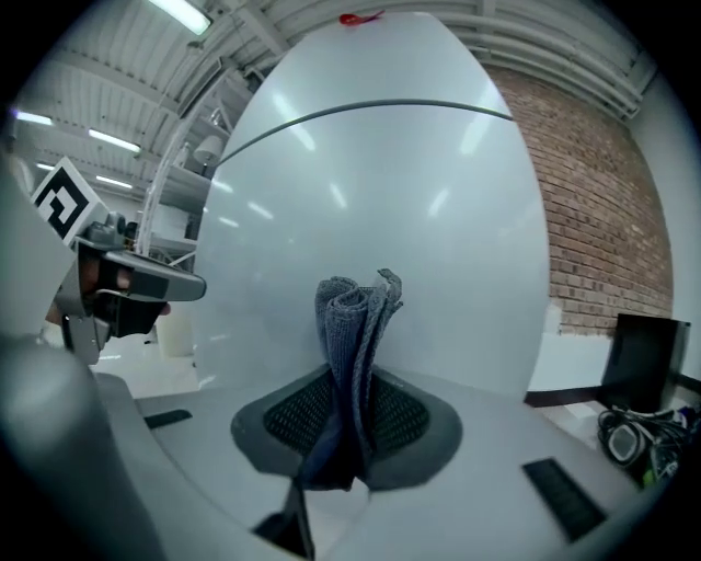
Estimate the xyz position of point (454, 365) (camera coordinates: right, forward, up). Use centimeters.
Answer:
(9.4, 12.4, -7.2)

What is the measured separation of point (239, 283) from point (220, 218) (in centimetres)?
12.9

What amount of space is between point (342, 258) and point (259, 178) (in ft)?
0.582

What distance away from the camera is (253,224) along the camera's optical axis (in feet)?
0.645

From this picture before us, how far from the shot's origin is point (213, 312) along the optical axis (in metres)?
0.236

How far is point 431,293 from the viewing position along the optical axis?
0.130m

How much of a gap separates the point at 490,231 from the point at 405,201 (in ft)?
0.260

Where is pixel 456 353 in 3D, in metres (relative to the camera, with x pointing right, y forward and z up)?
(0.094, 0.124, -0.061)

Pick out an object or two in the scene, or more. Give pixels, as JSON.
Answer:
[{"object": "folded blue-grey cloth", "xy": [357, 329]}]

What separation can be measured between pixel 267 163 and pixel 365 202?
163 millimetres

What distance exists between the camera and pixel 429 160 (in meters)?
0.128

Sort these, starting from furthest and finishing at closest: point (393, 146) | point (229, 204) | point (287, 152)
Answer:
point (229, 204)
point (287, 152)
point (393, 146)

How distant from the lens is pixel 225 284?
0.217 meters

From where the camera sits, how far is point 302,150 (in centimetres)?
17.1

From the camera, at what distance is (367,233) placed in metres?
0.147

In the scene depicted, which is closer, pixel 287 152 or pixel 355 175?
pixel 355 175

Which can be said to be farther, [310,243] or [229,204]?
[229,204]

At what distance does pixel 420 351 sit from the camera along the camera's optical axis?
13.4cm
